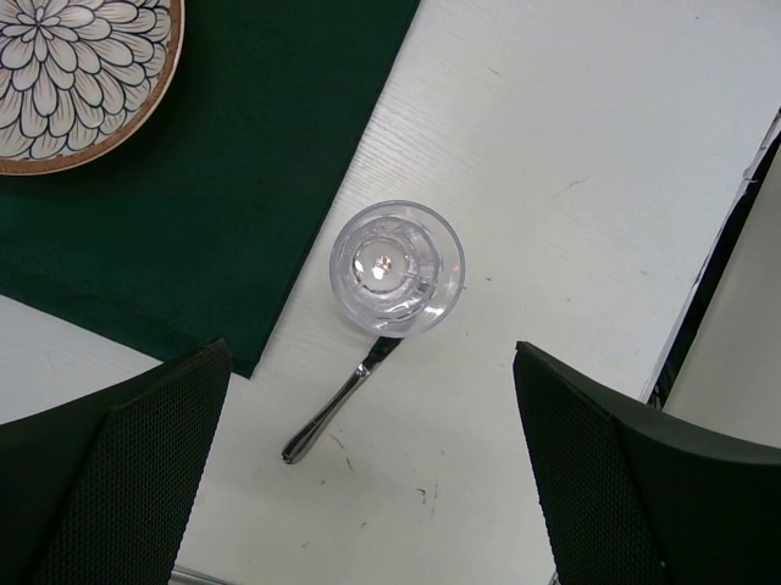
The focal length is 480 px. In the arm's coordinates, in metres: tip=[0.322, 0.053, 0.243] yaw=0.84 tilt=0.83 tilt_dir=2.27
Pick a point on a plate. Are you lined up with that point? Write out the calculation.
Plate: at (88, 66)
Spot straight below the gripper: (341, 301)
Gap right in the image ≈ -0.172 m
Gap up in the image ≈ 0.162 m
Image right, in the arm's axes = (cos(yaw), sin(yaw)) = (cos(0.84), sin(0.84)) = (0.667, 0.745)
Image up, in the arm's axes = (-sin(yaw), cos(yaw)) = (-0.745, 0.667)
Move = gap right × image right + gap up × image up = -0.172 × (0.667, 0.745) + 0.162 × (-0.745, 0.667) = (-0.235, -0.020) m
New position = tip + move = (0.322, 0.053) + (-0.235, -0.020) = (0.087, 0.033) m
Length of the move = √((-0.235)² + (-0.020)²) = 0.236 m
Lined up (within 0.02 m)? 0.236 ≥ 0.02, so no
